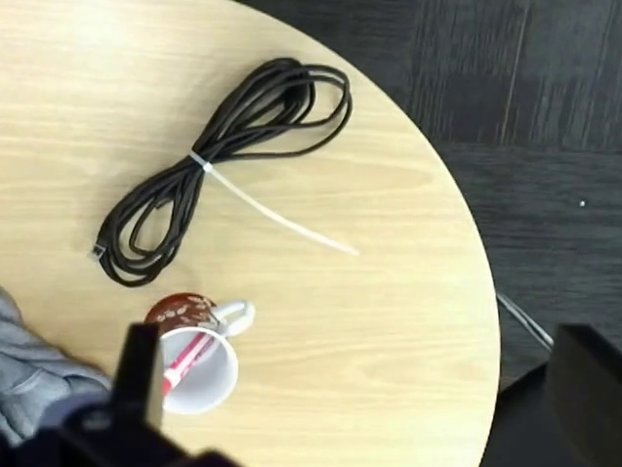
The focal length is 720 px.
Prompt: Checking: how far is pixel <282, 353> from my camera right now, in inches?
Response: 31 inches.

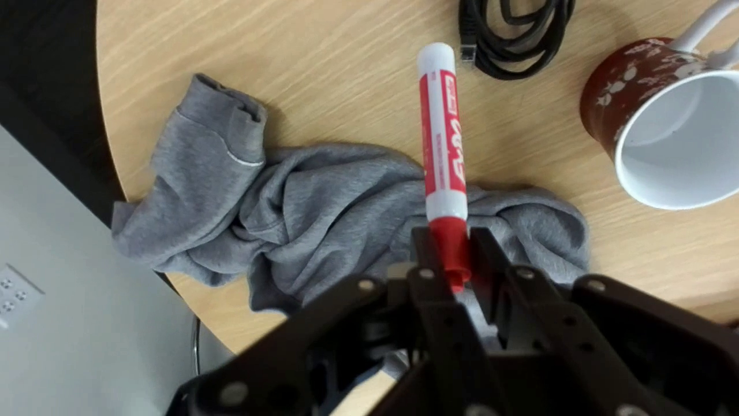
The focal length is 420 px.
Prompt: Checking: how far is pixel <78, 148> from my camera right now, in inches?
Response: 52 inches.

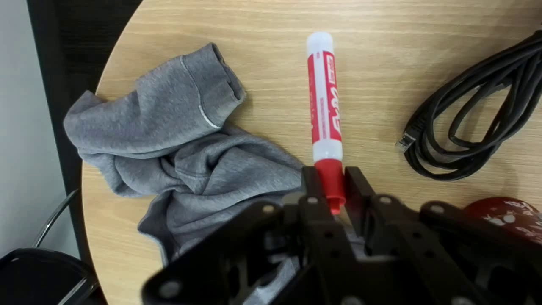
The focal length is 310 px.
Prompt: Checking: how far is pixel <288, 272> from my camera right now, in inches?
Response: 12 inches.

